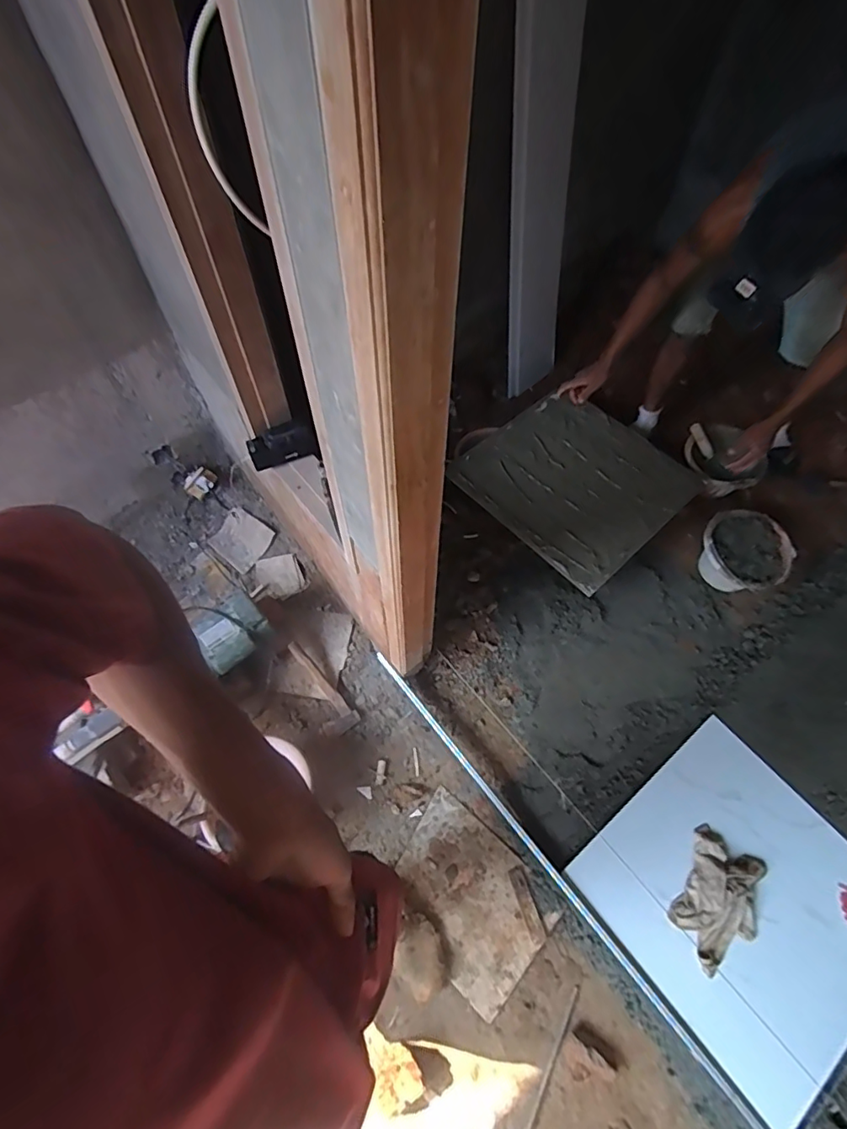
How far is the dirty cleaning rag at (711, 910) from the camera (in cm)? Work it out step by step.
Edge pixels: (749, 854), (707, 977)
Real span ≈ 29.1 cm
Span in pixels = √((749 − 707)² + (977 − 854)²) = 130 px
Focal length ≈ 530 px
Distance from the camera = focal length × real span / span in pixels = 530 × 29.1 / 130 = 118.6 cm
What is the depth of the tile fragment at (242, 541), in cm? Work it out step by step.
Edge pixels: (259, 520), (227, 564)
Real span ≈ 16.5 cm
Span in pixels = √((259 − 227)² + (564 − 520)²) = 54 px
Distance from the camera = focal length × real span / span in pixels = 530 × 16.5 / 54 = 161.9 cm
